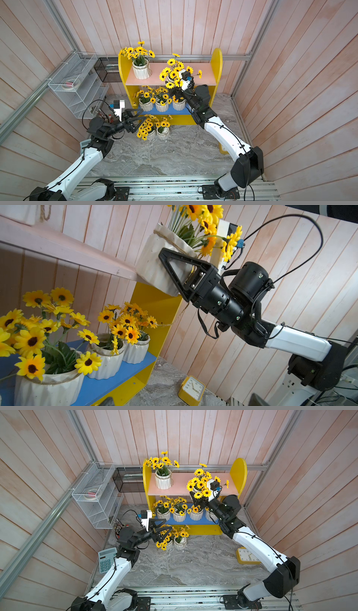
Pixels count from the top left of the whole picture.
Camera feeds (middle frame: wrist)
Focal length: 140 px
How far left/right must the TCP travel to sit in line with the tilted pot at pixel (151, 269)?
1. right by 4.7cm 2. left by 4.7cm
2
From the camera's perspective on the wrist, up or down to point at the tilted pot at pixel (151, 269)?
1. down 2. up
2
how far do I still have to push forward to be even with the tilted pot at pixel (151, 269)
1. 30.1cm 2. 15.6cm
2
